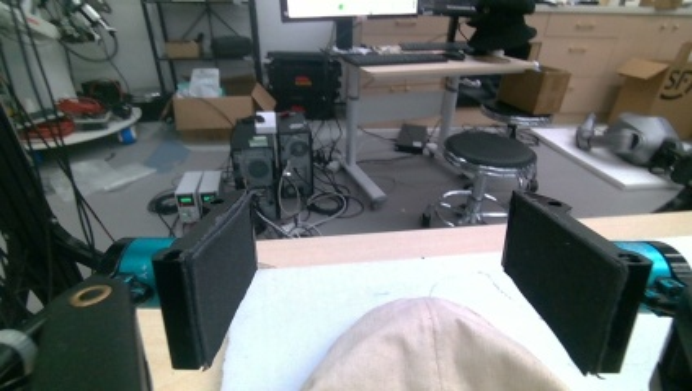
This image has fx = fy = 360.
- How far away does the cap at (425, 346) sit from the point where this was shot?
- about 0.23 m
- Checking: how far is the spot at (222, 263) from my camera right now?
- about 0.08 m
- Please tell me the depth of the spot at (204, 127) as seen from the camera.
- about 2.32 m
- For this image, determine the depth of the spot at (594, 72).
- about 2.66 m
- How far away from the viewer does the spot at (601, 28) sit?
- about 2.50 m
